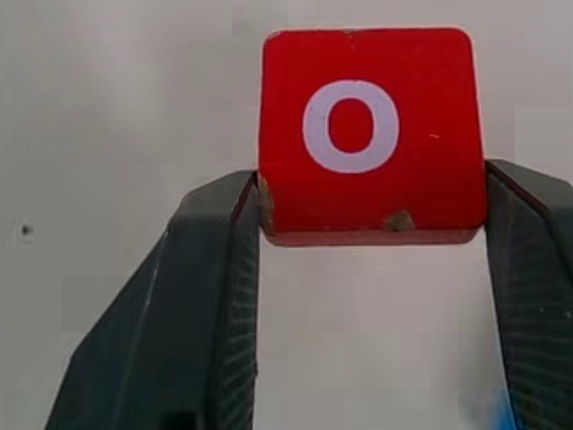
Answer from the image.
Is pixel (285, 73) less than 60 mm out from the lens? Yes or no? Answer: No.
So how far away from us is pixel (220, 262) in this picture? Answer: About 72 mm.
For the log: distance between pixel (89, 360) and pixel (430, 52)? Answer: About 65 mm.
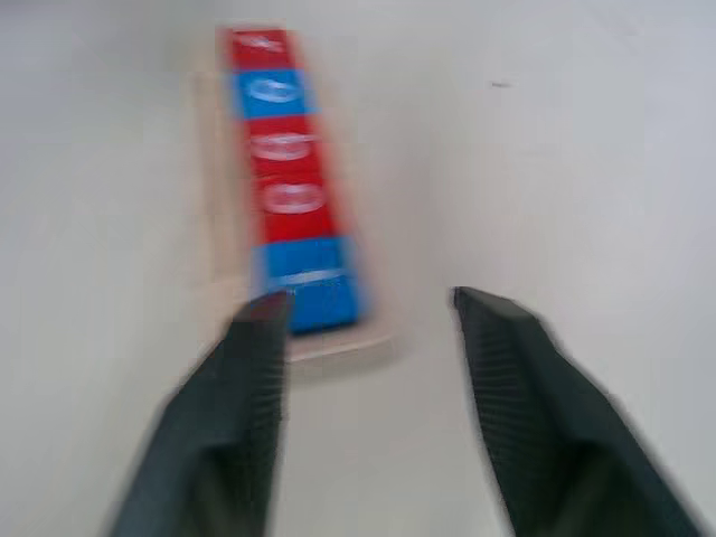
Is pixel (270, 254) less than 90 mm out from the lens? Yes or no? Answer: No.
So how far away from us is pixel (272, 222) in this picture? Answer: About 146 mm.
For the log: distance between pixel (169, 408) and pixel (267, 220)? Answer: About 90 mm.
